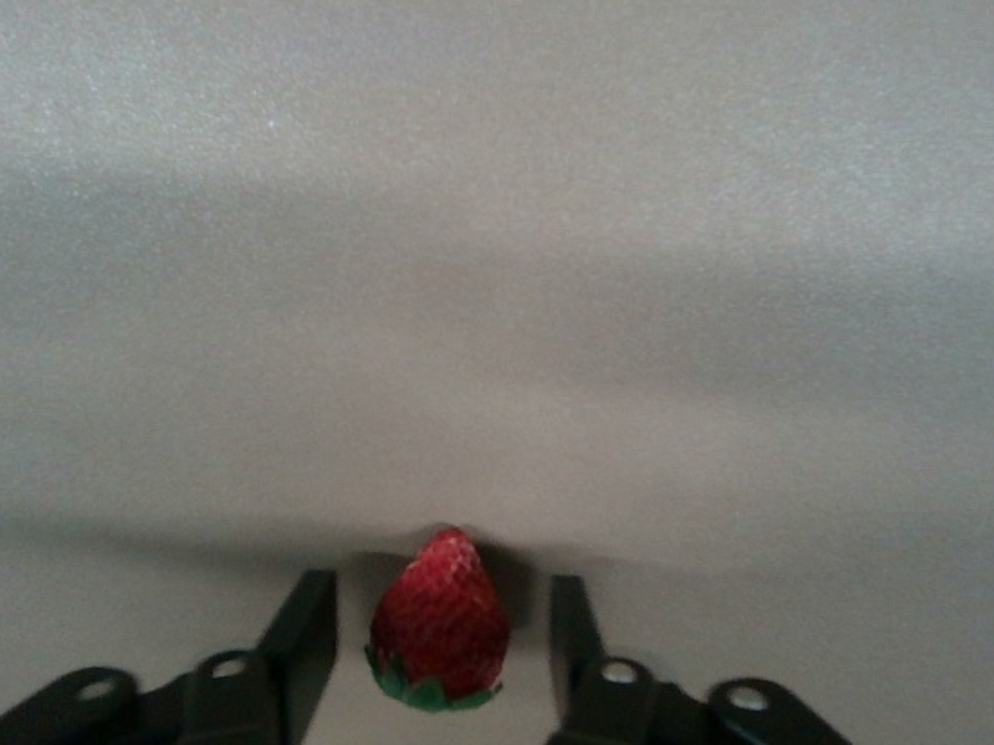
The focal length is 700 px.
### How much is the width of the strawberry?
3.0 centimeters.

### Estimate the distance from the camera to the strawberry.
14.0 centimeters.

